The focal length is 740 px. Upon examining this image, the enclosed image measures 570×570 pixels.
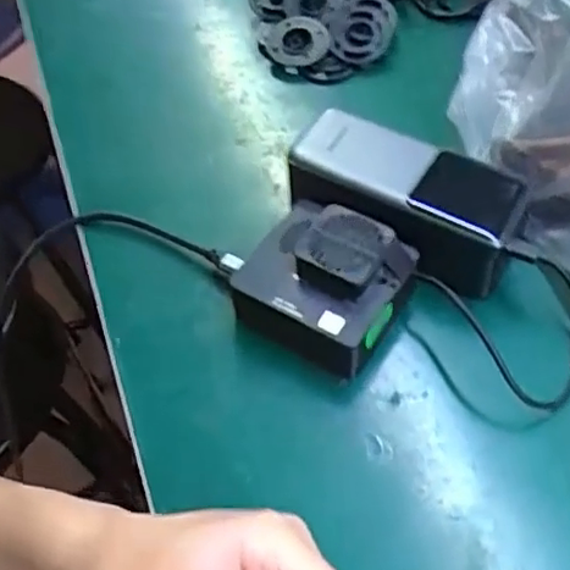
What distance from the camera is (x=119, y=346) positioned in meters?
0.395

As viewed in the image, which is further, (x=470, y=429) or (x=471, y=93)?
(x=471, y=93)

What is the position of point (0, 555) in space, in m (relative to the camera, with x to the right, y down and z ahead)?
(-0.121, 0.116, 0.326)

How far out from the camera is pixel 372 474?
0.353 m

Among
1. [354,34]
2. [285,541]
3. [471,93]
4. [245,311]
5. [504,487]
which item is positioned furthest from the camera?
[354,34]

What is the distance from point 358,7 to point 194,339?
0.289 m

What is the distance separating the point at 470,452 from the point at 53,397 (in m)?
0.603

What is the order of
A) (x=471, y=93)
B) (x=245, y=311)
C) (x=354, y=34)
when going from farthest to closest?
(x=354, y=34) → (x=471, y=93) → (x=245, y=311)

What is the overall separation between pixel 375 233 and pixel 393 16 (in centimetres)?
24.0

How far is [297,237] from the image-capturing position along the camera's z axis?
387mm

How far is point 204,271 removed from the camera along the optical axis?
0.430 metres

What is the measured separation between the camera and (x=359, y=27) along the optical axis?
535mm

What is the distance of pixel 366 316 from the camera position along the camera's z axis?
14.65 inches

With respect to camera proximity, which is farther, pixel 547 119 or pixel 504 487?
pixel 547 119

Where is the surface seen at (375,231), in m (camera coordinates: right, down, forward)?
(0.047, -0.028, 0.382)

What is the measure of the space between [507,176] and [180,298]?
0.630ft

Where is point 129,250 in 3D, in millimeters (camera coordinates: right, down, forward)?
(-92, -20, 449)

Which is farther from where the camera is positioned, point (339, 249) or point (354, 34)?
point (354, 34)

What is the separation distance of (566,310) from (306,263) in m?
0.141

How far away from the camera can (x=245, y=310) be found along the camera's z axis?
38.8 cm

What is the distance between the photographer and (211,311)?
413 mm

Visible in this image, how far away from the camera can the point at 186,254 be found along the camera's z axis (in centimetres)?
43.8

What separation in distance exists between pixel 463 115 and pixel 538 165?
8.4 centimetres
